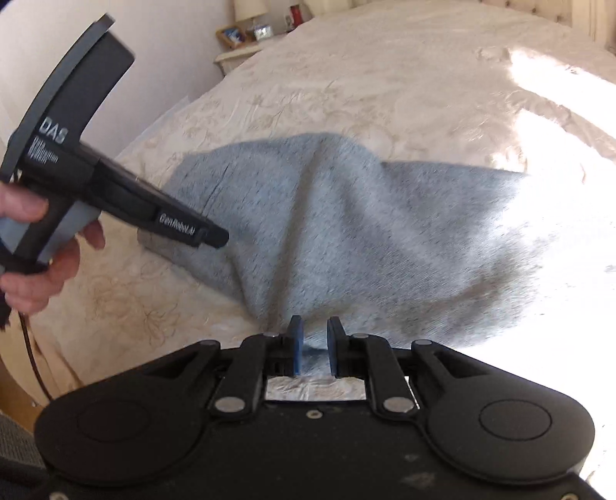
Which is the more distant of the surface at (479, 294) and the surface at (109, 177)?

surface at (479, 294)

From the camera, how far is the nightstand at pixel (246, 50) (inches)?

52

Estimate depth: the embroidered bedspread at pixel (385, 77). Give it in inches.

19

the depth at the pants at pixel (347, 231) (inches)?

10

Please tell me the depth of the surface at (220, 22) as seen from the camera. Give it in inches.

53

